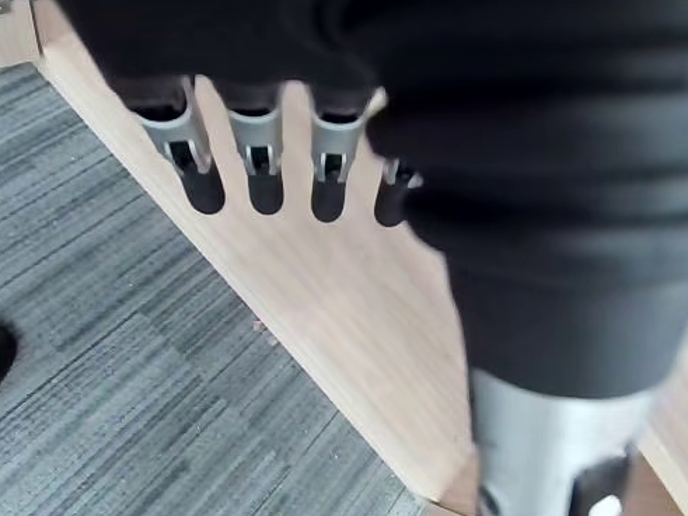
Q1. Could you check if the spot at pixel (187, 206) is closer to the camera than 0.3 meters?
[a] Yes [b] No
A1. b

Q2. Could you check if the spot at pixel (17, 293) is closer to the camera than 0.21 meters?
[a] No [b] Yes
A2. a

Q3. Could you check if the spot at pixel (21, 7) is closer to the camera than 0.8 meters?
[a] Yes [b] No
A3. a

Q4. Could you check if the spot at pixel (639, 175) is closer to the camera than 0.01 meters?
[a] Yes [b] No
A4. b

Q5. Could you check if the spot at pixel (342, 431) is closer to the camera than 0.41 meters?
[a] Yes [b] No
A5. b

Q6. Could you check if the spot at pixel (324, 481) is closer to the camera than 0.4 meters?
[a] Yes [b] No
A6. b

